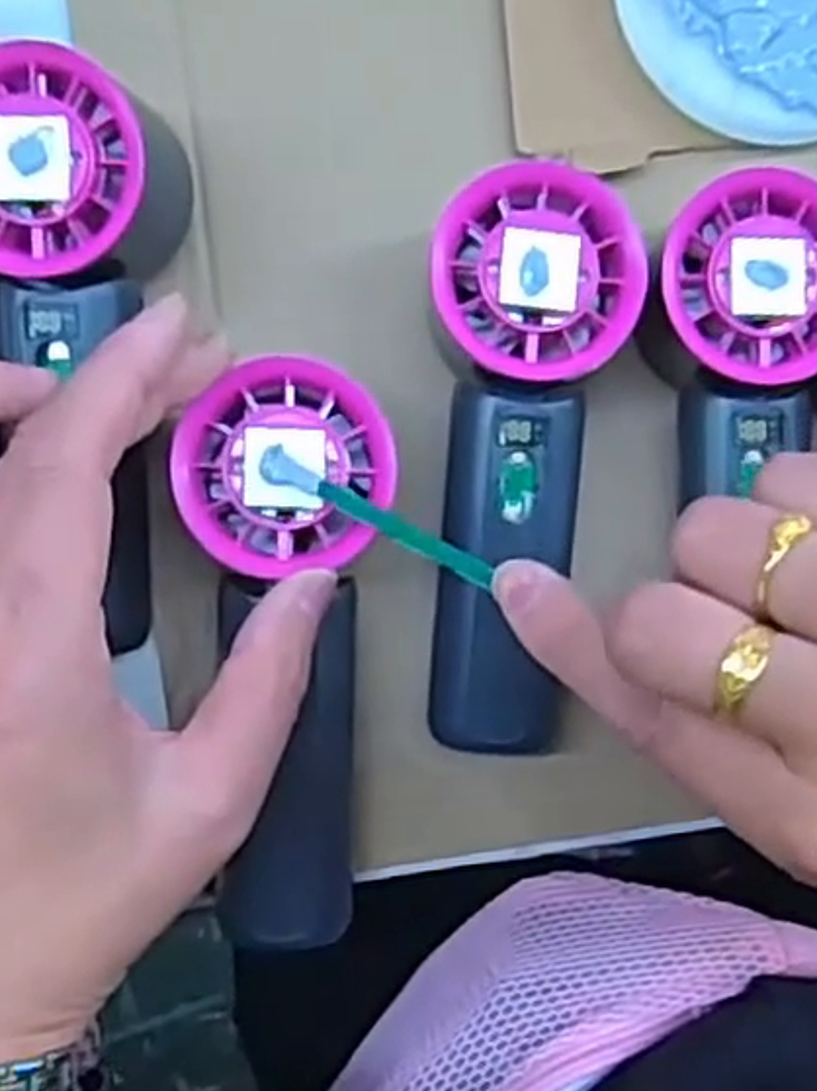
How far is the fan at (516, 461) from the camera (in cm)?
35.6
